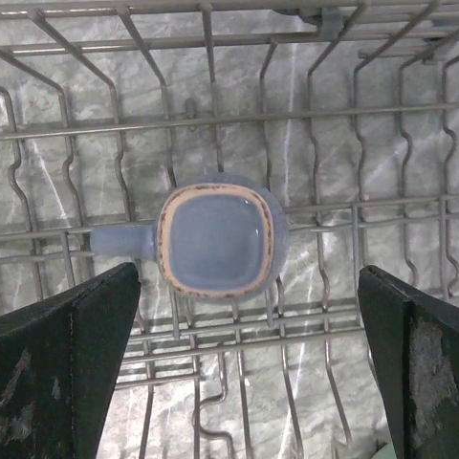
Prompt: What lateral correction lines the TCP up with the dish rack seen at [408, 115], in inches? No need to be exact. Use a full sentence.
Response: The sideways correction needed to align the end effector with the dish rack seen at [408, 115] is 4 in right.

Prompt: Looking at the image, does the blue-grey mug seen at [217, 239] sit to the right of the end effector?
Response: No.

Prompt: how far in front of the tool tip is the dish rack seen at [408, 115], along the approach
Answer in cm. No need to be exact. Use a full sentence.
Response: The forward offset of the dish rack seen at [408, 115] from the gripper's fingertips along the tool axis is 13 cm.

